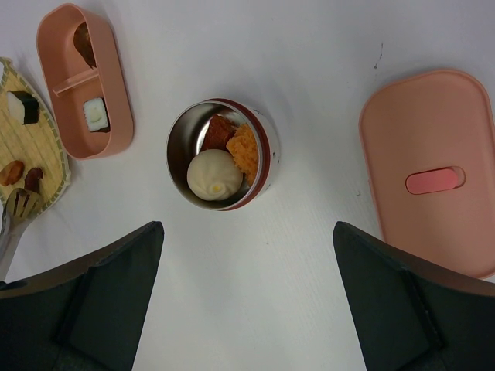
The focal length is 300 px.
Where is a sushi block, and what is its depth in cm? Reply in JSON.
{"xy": [23, 106], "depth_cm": 44.2}
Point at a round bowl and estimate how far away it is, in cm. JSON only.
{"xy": [189, 127], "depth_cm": 32.7}
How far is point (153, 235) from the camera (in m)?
0.136
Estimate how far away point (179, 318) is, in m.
0.429
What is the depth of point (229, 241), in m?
0.374
